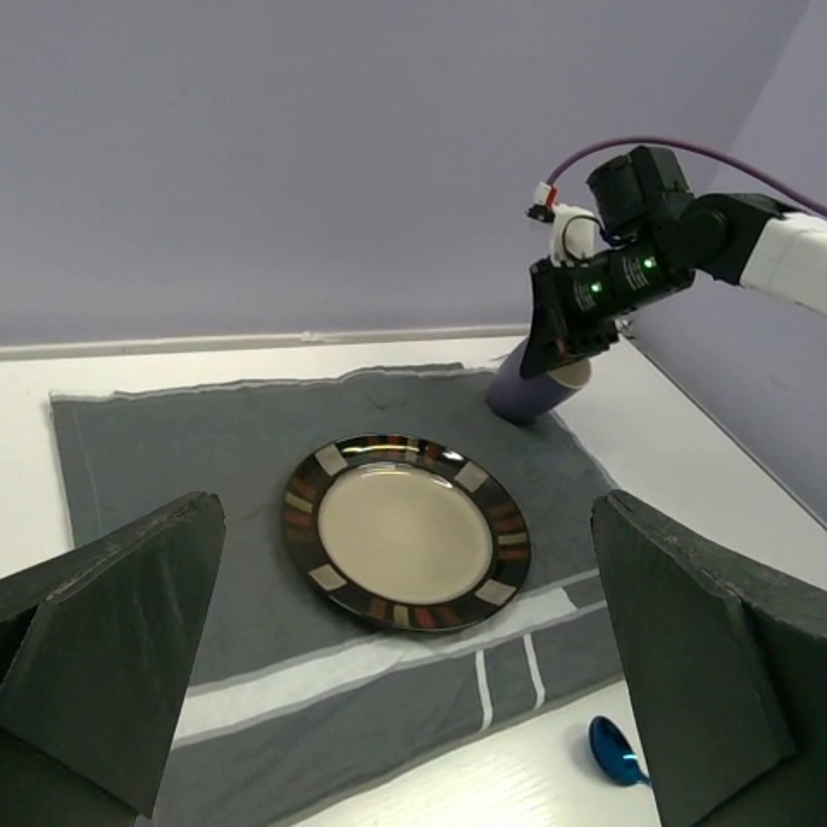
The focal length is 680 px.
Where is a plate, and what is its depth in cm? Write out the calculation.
Pixel: (404, 533)
Edge pixels: (281, 520), (529, 545)
Size in pixels = √((529 - 281)² + (545 - 520)²) = 249 px
Physical size ≈ 22.1 cm
Distance from the camera = focal length · physical size / size in pixels = 680 · 22.1 / 249 = 60.4 cm
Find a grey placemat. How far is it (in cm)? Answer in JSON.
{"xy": [309, 705], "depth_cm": 46.0}
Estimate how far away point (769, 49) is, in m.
0.827
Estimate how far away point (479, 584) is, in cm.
56.9
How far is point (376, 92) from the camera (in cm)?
65.1
